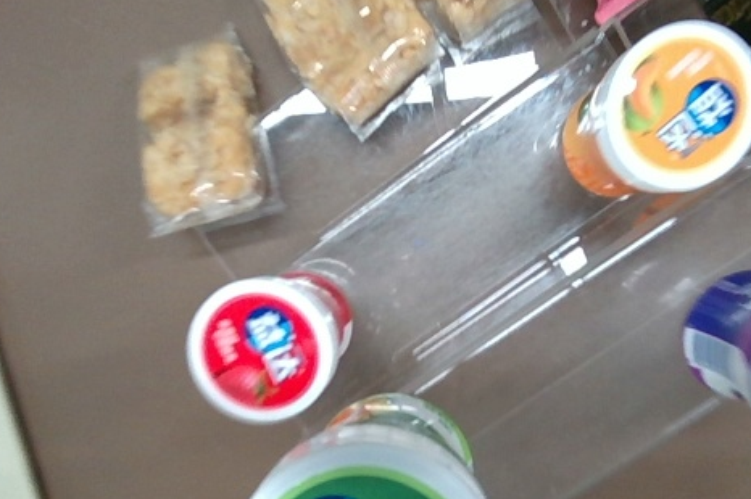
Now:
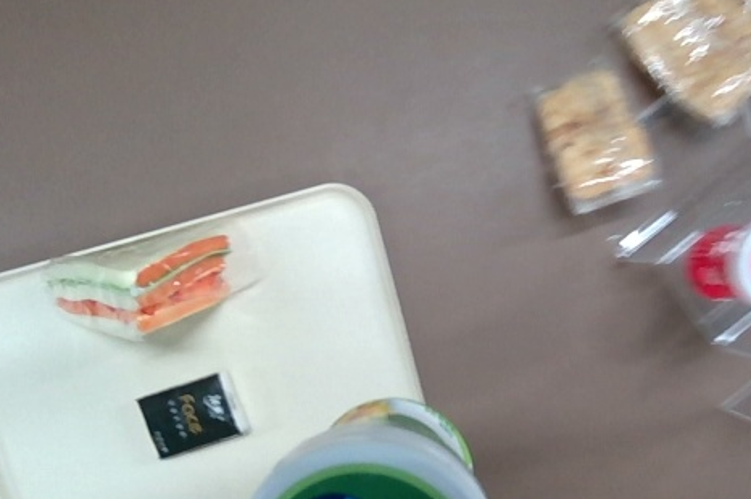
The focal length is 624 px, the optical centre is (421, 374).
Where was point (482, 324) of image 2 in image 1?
[97, 356]
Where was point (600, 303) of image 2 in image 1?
hidden
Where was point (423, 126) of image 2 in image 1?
[14, 99]
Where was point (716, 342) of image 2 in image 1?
hidden
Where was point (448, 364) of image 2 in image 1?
[58, 401]
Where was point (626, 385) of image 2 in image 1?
[274, 446]
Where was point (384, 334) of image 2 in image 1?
out of view
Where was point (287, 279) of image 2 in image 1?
out of view
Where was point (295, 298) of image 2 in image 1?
out of view
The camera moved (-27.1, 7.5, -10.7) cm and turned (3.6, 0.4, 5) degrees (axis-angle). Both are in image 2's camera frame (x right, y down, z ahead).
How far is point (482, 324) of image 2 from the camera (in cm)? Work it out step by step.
Match in image 1: (97, 356)
Lens distortion: small
Corrected for the turn = (97, 356) rotated by (-3.6, -0.4, -5) degrees = (92, 424)
Disparity in x = 92 − 482 = -390 px
Pixels from centre = 92 − 421 = -329 px
Depth = (focal length × move right − pixels from centre × move ahead) / disparity = (624 × (-27.1) − (-329) × (-10.7)) / (-390) = (-16910.4 − 3520.3) / (-390) = -20430.7 / (-390) = 52.4 cm
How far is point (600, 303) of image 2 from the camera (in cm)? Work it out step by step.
Match in image 1: hidden, so can't triangulate
Estimated depth ≈ 51.7 cm
